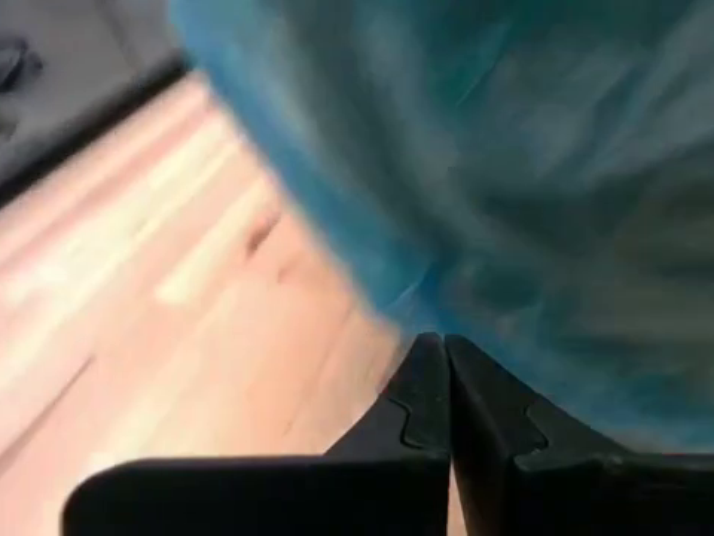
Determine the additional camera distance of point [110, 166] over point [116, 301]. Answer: 4.6 in
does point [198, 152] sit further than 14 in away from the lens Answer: yes
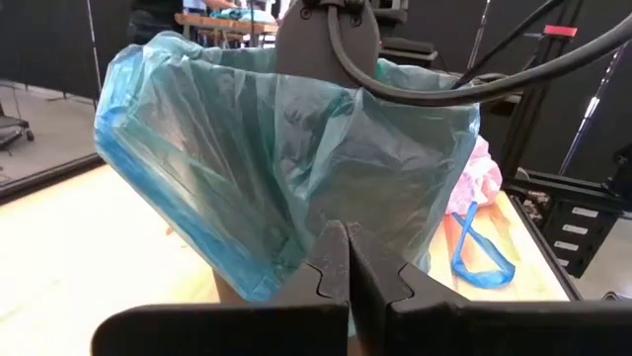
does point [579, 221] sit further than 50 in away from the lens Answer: no
